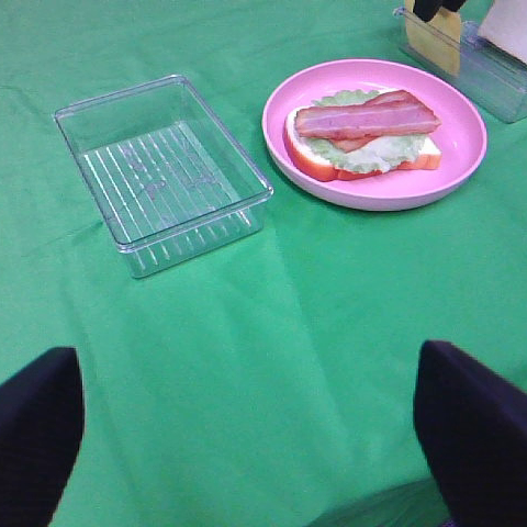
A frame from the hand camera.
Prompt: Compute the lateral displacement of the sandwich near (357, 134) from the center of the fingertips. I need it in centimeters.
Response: The TCP must translate sideways to align with the sandwich near (357, 134), by 10.8 centimeters right.

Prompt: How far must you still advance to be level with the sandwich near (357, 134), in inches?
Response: The forward distance from the fingertips along the approach axis to the sandwich near (357, 134) is 15.9 inches.

